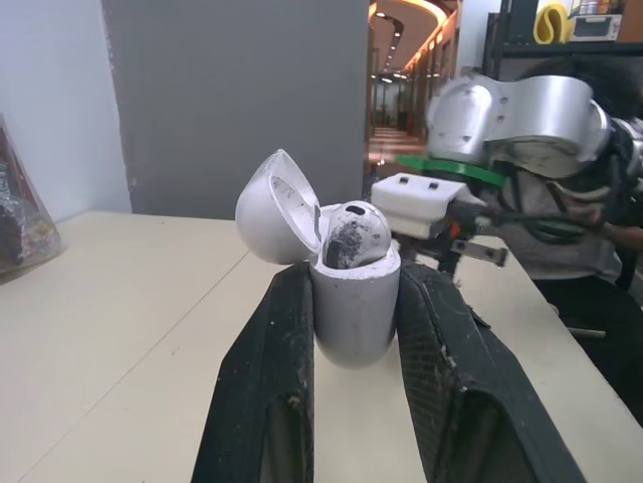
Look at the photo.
How far is it from the point at column 59, row 455 over to the glossy white earbud case at column 355, row 313 in cm? No need to be exact.
Answer:
about 27 centimeters
Estimate how far from the lens the point at column 232, row 363 is. Report lengths in cm. No need to be exact.
Answer:
about 6 centimeters
depth from camera for the glossy white earbud case at column 355, row 313
Report lengths in cm. No need to be exact.
Answer:
about 8 centimeters
